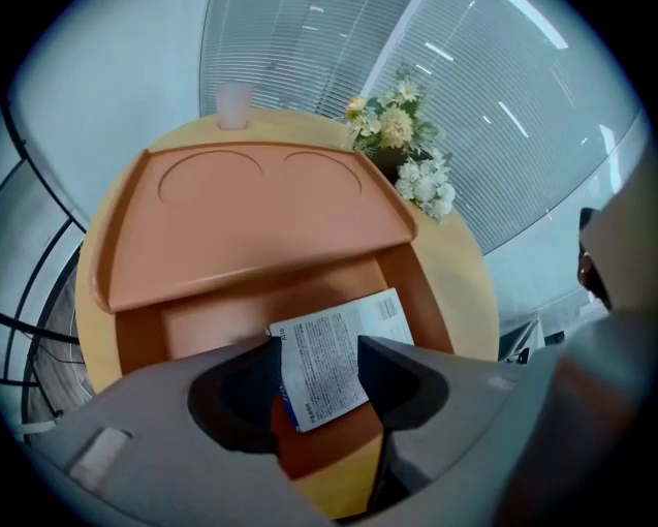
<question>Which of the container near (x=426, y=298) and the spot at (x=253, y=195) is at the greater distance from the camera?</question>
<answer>Farther: the container near (x=426, y=298)</answer>
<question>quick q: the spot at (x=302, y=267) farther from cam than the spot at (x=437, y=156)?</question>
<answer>No.</answer>
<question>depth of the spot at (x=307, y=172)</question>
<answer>The depth is 13.6 centimetres.</answer>
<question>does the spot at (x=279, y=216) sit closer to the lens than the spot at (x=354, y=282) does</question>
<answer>Yes.</answer>
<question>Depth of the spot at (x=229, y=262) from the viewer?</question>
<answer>Around 7.8 centimetres.</answer>
